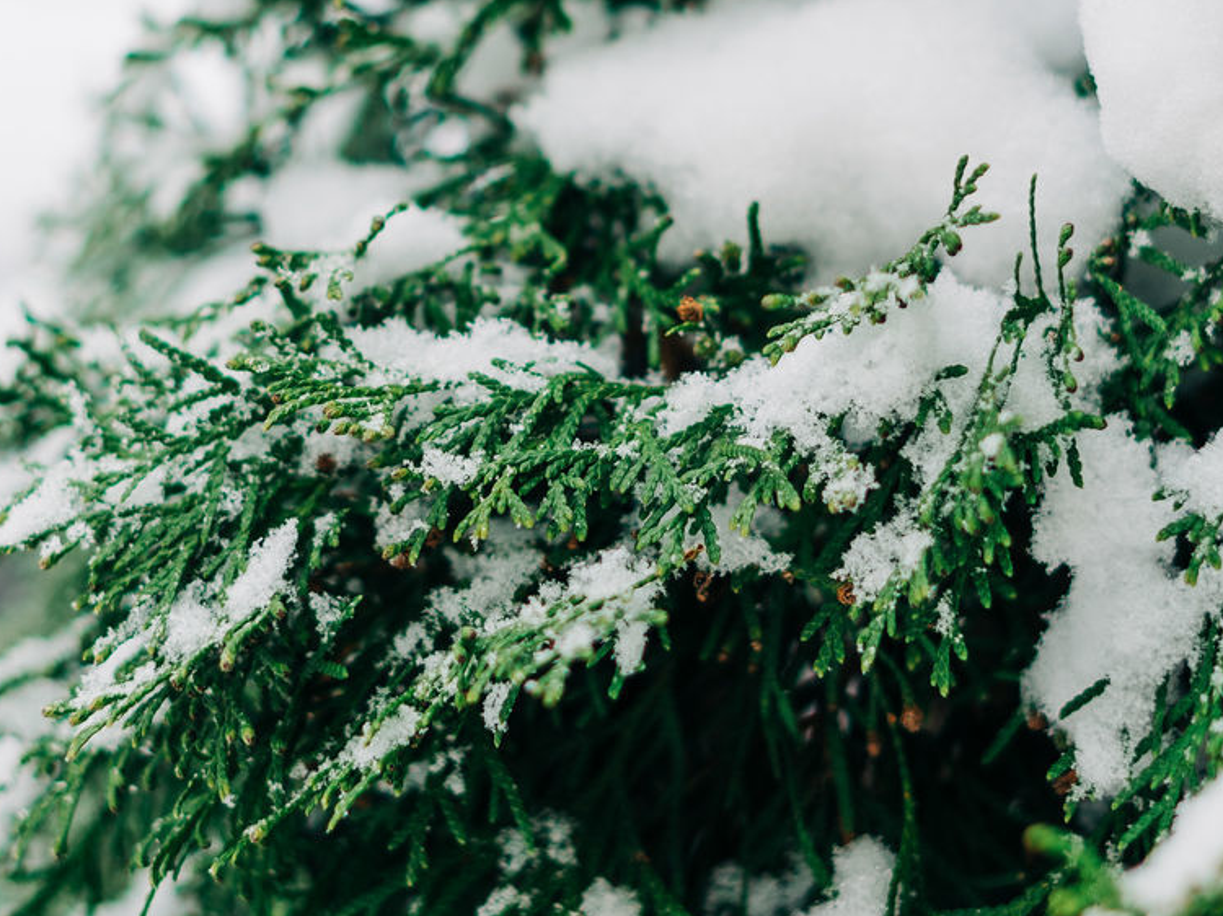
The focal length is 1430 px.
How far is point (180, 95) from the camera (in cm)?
39.1
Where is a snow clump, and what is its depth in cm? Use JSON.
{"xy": [850, 113], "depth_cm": 27.0}
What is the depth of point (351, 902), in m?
0.253
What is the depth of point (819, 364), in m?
0.231
